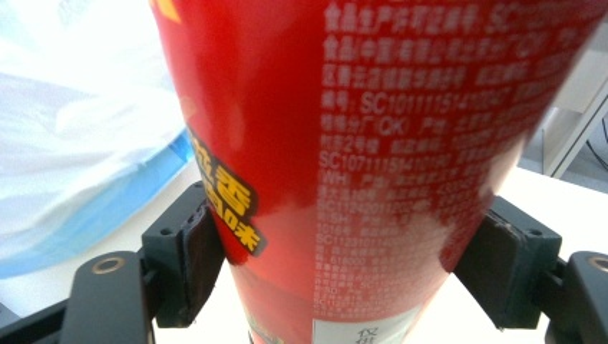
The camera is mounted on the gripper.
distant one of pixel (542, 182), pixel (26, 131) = pixel (542, 182)
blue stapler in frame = No
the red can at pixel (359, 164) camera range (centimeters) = 4.5
